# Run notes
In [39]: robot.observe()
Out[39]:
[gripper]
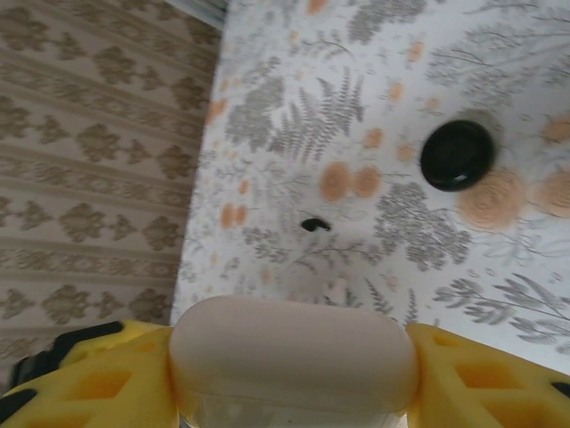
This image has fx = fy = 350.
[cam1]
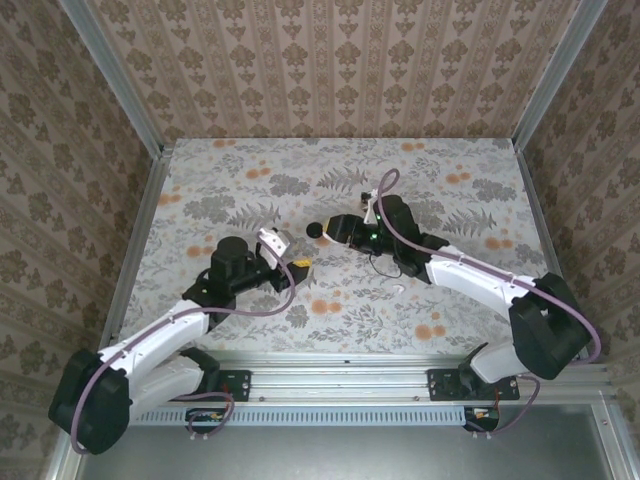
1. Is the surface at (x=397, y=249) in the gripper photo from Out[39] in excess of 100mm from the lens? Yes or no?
Yes.
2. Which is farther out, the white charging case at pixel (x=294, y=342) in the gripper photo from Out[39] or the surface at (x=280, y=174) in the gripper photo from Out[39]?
The surface at (x=280, y=174) in the gripper photo from Out[39].
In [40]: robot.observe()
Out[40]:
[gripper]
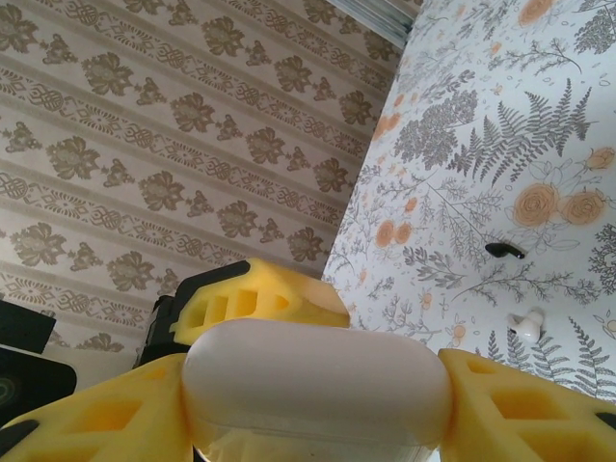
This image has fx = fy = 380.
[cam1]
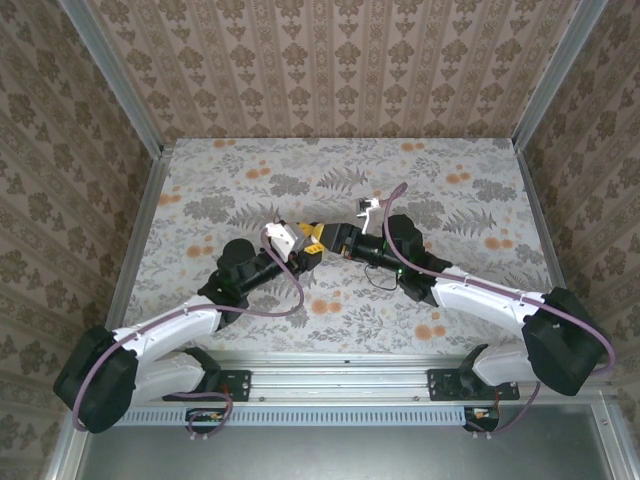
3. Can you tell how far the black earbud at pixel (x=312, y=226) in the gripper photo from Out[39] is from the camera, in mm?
348mm.
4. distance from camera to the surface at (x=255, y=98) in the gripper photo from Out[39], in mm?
501mm.
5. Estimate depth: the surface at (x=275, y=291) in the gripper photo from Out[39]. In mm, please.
388mm.
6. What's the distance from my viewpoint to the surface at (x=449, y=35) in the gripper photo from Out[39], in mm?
267mm.
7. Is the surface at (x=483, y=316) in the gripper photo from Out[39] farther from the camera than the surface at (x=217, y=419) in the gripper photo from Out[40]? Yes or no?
Yes.
